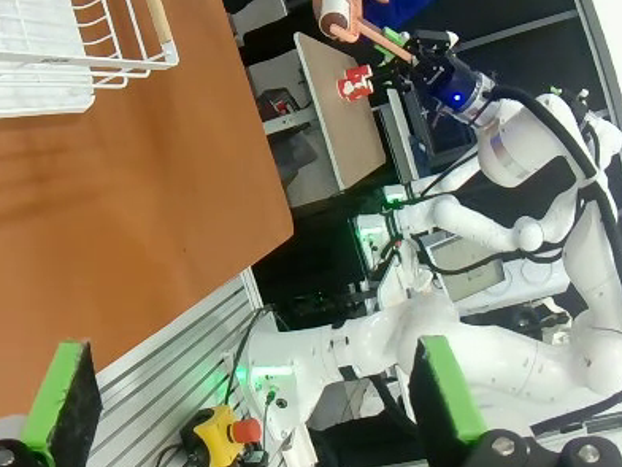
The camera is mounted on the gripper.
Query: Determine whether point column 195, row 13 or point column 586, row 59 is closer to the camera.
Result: Point column 195, row 13.
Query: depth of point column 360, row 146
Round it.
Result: Roughly 8 ft.
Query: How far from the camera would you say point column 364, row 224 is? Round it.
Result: Roughly 7 ft.
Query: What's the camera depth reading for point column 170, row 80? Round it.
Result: Roughly 3 ft.
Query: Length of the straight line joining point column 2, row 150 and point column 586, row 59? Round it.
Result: Roughly 13 ft.
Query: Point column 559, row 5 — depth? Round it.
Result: Roughly 12 ft.
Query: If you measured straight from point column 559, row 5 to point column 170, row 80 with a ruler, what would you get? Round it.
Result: Roughly 12 ft.
